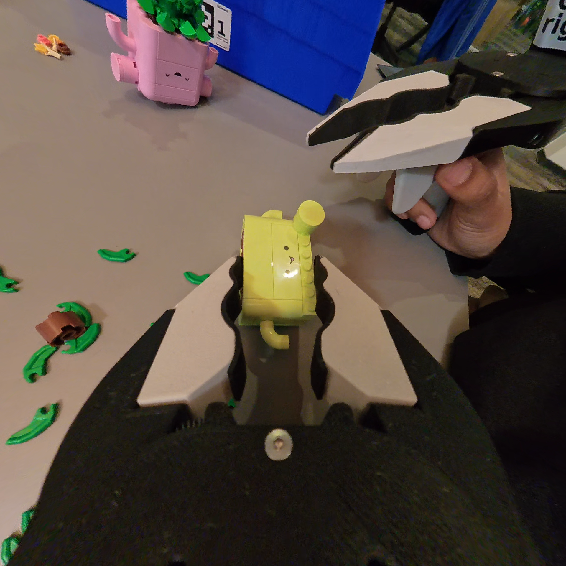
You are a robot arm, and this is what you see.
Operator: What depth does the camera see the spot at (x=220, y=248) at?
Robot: about 17.2 centimeters
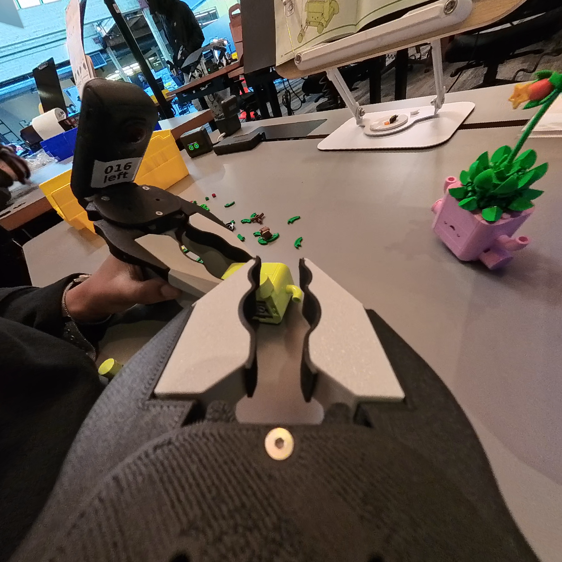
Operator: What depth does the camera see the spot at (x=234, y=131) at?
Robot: about 77.8 centimeters
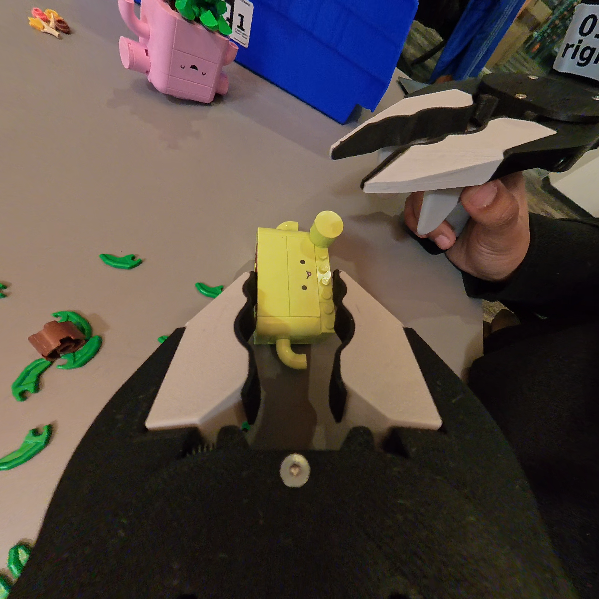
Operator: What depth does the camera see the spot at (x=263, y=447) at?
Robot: about 13.4 centimeters
